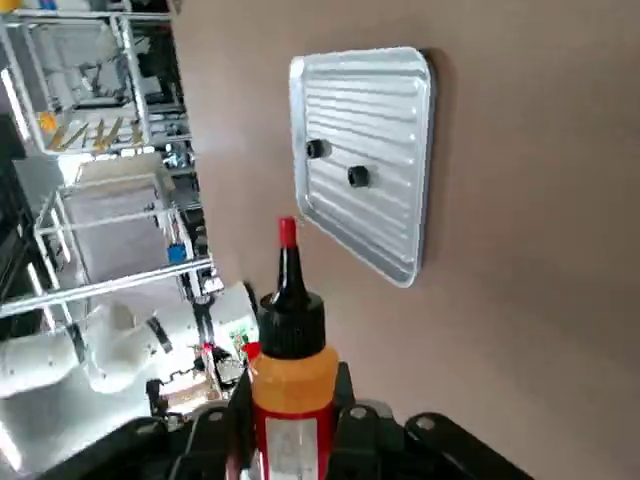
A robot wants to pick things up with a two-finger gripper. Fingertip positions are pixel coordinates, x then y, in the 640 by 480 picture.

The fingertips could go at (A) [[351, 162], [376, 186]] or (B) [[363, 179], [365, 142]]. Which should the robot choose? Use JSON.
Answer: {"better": "A", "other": "finger_hits_object"}

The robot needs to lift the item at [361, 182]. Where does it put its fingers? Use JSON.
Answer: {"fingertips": [[360, 154], [366, 198]]}

